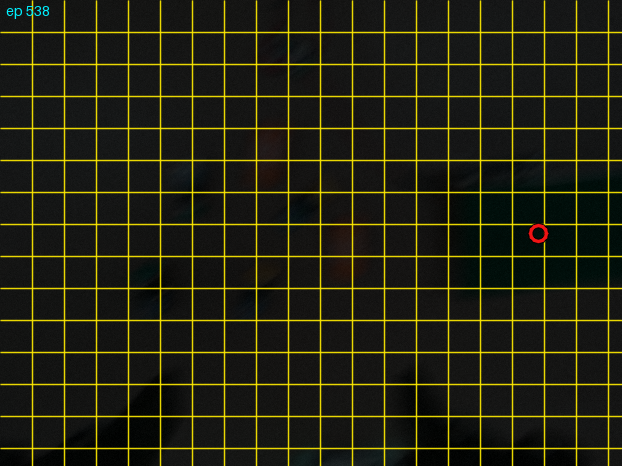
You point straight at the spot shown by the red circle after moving 30 cm to the right and 4 cm up.
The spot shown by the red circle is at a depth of 48 cm.
